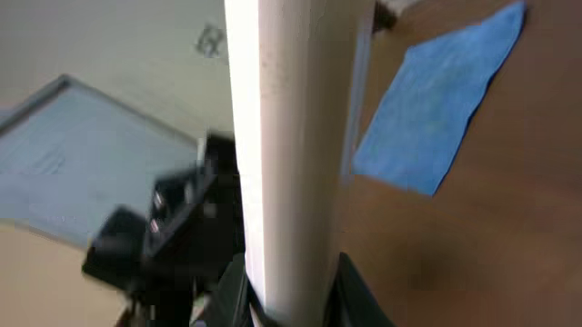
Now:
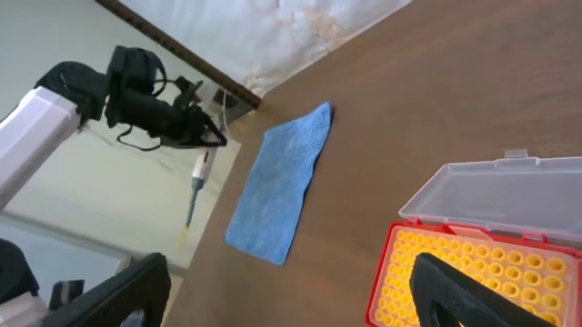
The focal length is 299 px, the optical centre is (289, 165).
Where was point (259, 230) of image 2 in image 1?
[398, 157]
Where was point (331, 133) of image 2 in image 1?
[519, 43]
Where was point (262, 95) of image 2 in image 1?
[400, 11]
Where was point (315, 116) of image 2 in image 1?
[492, 25]
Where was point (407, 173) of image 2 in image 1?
out of view
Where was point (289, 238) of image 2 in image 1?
[443, 168]
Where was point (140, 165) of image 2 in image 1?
hidden
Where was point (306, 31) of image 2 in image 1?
out of view
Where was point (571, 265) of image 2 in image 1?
out of view
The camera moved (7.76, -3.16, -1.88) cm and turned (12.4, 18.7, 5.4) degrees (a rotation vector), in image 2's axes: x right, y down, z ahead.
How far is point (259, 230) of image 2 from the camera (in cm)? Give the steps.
Same point in image 1: (398, 157)
Lens distortion: small
With the camera's turn undone = (398, 157) rotated by (-12.4, -18.7, -5.4) degrees = (298, 216)
Disparity in x = 298 - 259 = 39 px
Pixels from centre = 298 - 289 = 9 px
Depth = (focal length * move right - pixels from centre * move ahead) / disparity = (299 * 7.76 - 9 * (-1.88)) / 39 = (2320.24 - (-16.92)) / 39 = 2337.16 / 39 = 59.9 cm
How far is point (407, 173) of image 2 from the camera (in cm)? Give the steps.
Same point in image 1: out of view, so can't triangulate
Estimated depth ≈ 34.0 cm
